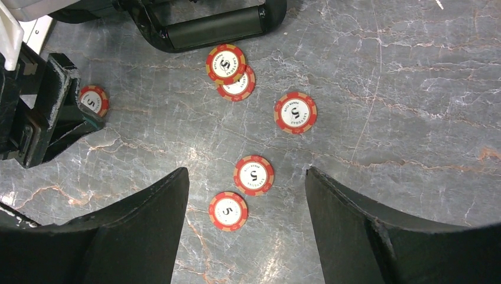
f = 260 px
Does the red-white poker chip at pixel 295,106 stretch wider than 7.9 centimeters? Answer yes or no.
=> no
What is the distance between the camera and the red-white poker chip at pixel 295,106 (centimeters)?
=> 24.3 centimeters
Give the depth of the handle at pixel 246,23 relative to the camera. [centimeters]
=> 23.1 centimeters
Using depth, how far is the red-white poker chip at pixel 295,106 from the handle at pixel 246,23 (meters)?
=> 0.088 meters
